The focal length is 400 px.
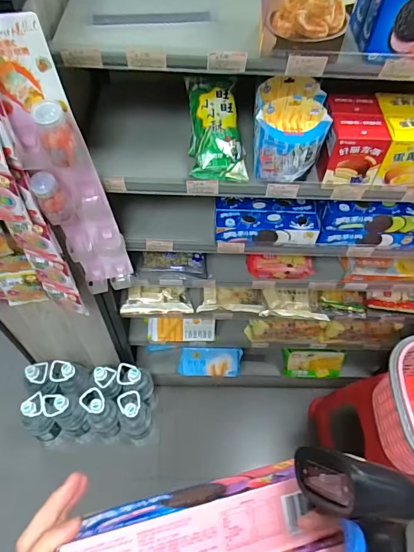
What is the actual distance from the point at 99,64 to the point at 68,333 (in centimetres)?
80.4

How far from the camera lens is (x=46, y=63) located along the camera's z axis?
0.490 m

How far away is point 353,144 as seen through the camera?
0.633 metres

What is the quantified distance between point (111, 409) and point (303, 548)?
3.818ft

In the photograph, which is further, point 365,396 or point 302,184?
point 365,396

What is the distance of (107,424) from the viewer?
136.8 cm

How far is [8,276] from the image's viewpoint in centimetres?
86.6

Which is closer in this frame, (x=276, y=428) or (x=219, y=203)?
(x=219, y=203)

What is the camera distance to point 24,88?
0.514 metres

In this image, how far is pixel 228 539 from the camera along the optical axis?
297 mm

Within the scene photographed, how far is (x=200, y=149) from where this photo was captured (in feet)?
2.270

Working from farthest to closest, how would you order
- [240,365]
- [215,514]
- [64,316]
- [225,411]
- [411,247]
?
[225,411], [240,365], [64,316], [411,247], [215,514]

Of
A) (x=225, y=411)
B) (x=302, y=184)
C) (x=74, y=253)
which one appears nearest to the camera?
(x=302, y=184)

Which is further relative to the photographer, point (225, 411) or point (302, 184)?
point (225, 411)

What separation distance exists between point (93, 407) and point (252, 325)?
21.72 inches

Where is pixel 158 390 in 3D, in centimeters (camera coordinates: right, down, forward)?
(-18.0, 42.9, 150.8)

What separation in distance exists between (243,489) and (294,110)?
1.836 ft

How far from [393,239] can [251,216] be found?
299 mm

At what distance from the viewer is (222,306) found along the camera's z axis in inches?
43.28

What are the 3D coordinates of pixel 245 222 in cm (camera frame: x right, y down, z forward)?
(7.7, -10.8, 81.6)

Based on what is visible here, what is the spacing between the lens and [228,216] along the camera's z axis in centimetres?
82.6

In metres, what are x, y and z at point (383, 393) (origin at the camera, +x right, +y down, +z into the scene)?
(0.457, 0.303, 1.041)

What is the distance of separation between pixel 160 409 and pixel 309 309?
72.8 cm
